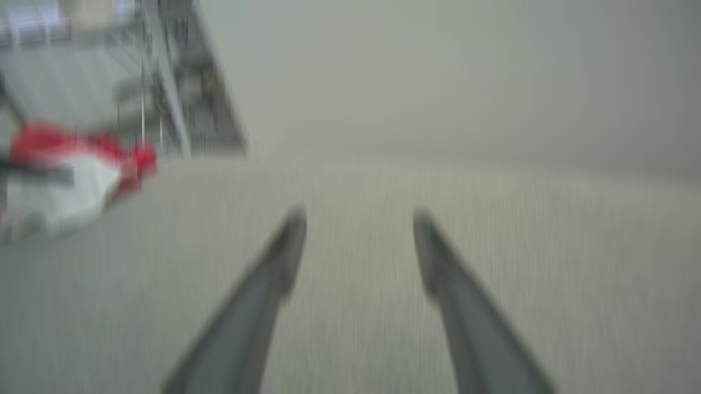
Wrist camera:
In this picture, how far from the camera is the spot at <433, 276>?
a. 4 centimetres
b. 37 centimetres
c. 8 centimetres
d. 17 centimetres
c
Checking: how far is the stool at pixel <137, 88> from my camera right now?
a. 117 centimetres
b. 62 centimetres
a
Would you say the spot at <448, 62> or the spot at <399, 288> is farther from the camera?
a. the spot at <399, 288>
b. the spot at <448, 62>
b
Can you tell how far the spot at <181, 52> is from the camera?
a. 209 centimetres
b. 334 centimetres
a
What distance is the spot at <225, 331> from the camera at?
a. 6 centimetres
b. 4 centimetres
a
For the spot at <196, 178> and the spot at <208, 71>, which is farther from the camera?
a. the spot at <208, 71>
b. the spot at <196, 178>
a
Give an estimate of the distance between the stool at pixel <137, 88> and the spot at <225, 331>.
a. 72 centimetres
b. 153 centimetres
b
